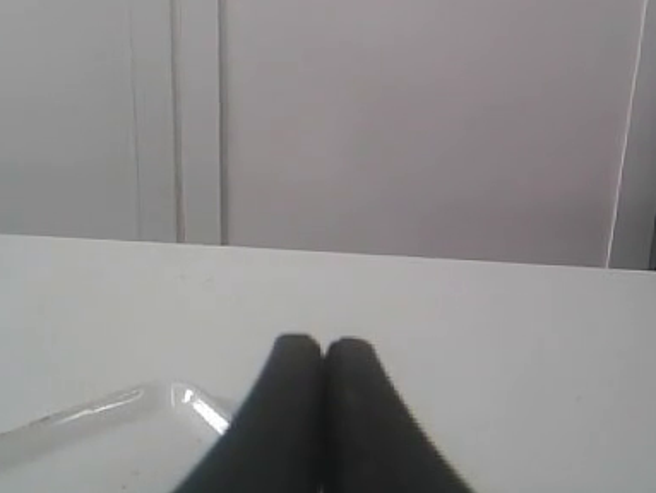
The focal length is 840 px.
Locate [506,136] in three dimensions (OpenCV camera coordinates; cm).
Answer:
(22.2, -13.8, 104.5)

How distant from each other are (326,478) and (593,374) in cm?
51.9

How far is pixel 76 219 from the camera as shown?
119.6 cm

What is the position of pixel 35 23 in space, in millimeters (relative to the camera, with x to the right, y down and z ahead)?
(-386, -295, 1096)

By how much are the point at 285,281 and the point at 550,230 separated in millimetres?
493

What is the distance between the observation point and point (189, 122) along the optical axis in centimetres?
111.3

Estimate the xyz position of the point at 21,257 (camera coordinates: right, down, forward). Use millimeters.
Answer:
(-270, 9, 747)

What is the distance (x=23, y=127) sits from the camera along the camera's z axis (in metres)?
1.16

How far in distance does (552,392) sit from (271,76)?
63.8 centimetres

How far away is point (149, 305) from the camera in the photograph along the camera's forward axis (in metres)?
0.66

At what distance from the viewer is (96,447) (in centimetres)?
49.4

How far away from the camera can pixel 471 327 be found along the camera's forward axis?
0.64 m

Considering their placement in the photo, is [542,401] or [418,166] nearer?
[542,401]

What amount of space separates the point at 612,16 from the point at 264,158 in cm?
46.5

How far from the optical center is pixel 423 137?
3.497 ft

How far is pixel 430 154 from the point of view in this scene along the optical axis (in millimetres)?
1073

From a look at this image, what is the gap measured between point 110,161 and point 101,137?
0.115 feet

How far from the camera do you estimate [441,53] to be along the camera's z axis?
1.02m

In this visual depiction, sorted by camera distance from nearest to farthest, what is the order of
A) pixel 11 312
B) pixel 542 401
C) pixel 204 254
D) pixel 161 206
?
1. pixel 542 401
2. pixel 11 312
3. pixel 204 254
4. pixel 161 206

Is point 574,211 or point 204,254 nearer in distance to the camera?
point 204,254

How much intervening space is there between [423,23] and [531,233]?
0.30m

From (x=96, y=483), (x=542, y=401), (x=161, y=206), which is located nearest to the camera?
(x=96, y=483)
